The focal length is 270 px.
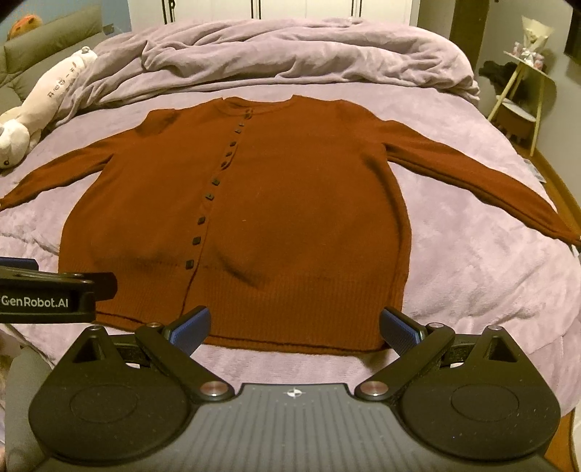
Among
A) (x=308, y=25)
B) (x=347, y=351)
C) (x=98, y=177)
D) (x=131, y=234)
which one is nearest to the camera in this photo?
(x=347, y=351)

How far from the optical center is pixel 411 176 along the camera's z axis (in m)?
0.366

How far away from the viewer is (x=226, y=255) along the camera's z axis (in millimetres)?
270

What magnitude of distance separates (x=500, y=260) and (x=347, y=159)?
0.253 m

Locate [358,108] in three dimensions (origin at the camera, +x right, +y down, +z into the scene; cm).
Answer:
(12.9, -27.4, 48.2)

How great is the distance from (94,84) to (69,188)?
540mm

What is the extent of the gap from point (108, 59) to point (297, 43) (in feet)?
2.121

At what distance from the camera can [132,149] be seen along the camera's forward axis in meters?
0.429

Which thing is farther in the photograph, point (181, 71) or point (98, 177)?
point (181, 71)

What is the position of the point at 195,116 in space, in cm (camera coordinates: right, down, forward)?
(-20.6, -26.9, 49.5)

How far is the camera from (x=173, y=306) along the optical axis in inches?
9.70

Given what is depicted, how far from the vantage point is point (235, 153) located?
397 mm

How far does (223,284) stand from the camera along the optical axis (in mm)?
260

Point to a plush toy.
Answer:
[43,105]

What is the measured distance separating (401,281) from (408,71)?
2.390ft

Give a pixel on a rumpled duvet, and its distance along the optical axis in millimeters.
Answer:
[290, 54], 603 millimeters

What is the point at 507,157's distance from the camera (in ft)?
1.415

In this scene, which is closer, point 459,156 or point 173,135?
point 459,156

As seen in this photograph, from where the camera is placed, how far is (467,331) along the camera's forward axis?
0.233 m
